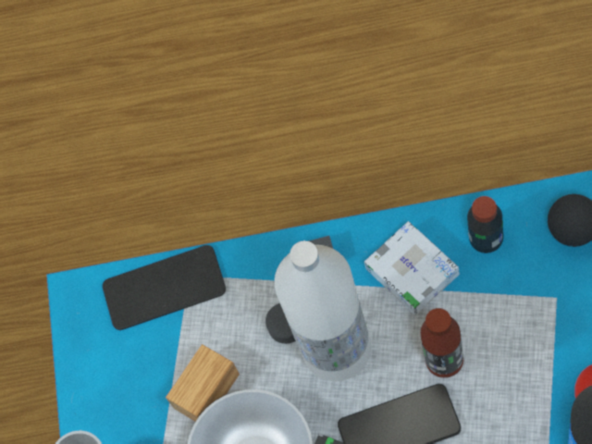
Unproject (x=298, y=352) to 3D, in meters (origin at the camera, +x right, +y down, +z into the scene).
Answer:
(0.003, 0.166, 1.947)

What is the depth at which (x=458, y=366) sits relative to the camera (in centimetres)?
188.9

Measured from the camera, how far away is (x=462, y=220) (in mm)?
1989

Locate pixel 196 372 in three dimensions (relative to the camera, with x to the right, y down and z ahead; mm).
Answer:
(-123, 186, 1903)

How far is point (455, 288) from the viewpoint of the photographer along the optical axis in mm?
1953

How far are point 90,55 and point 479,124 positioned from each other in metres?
0.801

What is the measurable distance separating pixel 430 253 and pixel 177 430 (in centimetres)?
38.9

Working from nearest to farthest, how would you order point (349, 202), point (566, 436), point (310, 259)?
point (310, 259) → point (566, 436) → point (349, 202)

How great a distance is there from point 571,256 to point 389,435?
32.7cm

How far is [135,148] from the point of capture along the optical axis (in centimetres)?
300.3

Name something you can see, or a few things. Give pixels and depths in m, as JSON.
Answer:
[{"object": "phone", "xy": [164, 287], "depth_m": 2.000}]

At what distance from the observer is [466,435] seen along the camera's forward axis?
6.147 ft

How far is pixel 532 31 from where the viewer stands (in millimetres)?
2985

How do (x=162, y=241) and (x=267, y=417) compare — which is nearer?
(x=267, y=417)

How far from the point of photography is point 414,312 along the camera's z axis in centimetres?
193.4

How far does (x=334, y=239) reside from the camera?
200.4 cm

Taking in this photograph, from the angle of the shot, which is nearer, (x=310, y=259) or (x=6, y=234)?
(x=310, y=259)

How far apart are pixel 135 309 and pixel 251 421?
220mm
